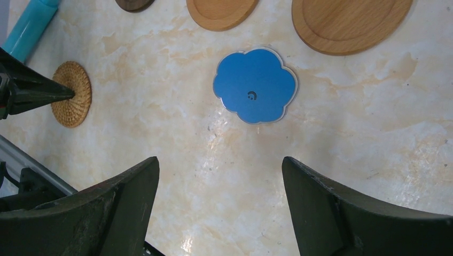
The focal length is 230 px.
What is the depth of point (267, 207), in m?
0.23
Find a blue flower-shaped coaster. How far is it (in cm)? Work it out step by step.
Pixel: (255, 82)
Endpoints: (235, 112), (276, 53)
Size in pixels = √((276 − 235)² + (112 − 53)²) = 72 px
Real size ≈ 7.1 cm
Depth = focal length × real size ÷ size in pixels = 230 × 7.1 ÷ 72 = 22.7 cm
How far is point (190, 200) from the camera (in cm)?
27.4
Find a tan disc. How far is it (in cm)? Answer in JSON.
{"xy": [342, 26], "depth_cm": 19.1}
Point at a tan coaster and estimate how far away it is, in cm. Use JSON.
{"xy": [217, 14], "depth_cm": 24.4}
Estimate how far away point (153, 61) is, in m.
0.29
